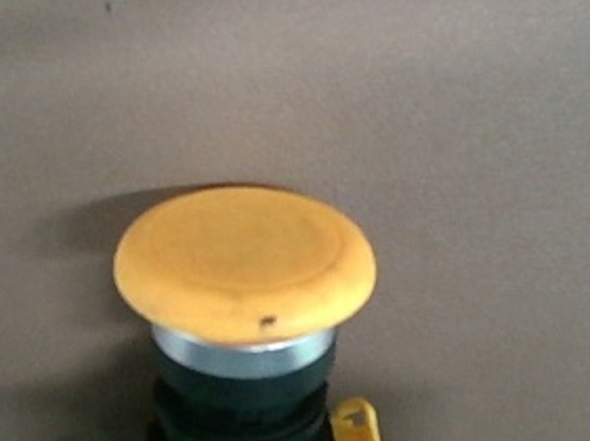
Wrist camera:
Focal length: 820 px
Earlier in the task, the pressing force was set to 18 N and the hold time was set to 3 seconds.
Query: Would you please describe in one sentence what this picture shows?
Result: A yellow mushroom-shaped push button with a silver collar and a dark base stands in front of a plain greyish-brown surface, with a small yellow piece beside it at the bottom.
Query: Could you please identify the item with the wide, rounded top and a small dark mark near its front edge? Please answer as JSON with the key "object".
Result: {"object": "mushroom-shaped push button"}
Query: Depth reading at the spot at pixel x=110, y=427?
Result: 15.5 cm
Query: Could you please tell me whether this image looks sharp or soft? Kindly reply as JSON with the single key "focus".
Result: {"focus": "soft"}
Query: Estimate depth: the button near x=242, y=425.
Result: 12.7 cm
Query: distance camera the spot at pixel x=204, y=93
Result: 12.9 cm
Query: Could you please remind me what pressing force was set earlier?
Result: 18 N
